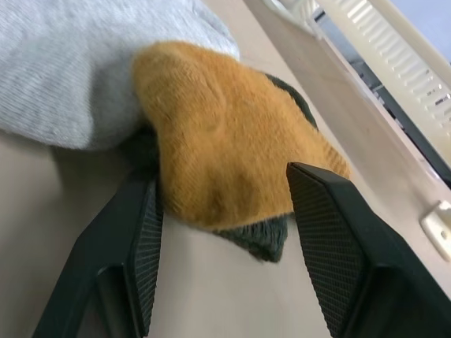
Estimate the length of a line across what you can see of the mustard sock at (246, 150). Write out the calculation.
Real size ≈ 7.0 cm
Edge pixels: (217, 52), (267, 220)
Apparent size = √((267 - 217)² + (220 - 52)²) = 175 px
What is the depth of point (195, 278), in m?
0.101
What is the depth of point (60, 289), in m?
0.059
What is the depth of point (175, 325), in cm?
8.8
